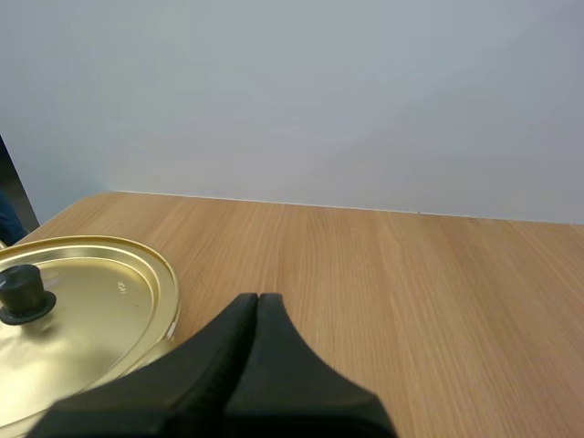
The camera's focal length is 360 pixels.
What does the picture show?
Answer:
A round gold-coloured lid with a black knob sits at the left of a wood-grain table against a pale wall, with a dark gripper in the foreground.
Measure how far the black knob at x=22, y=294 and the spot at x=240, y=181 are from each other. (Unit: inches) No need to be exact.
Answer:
It's about 13 in.
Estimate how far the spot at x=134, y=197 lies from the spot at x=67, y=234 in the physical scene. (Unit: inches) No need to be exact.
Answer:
Approximately 4 in.
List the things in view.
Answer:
Gold lid with black knob, wood-grain table, pale wall, dark gripper
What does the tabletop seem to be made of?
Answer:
It seems to be made of wood or a wood-look laminate.
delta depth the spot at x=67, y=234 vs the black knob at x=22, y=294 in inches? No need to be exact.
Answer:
Just about 9 in.
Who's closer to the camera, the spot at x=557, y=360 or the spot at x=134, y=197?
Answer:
The spot at x=557, y=360 sits closer.
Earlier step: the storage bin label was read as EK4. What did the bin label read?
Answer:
The bin label read EK4.
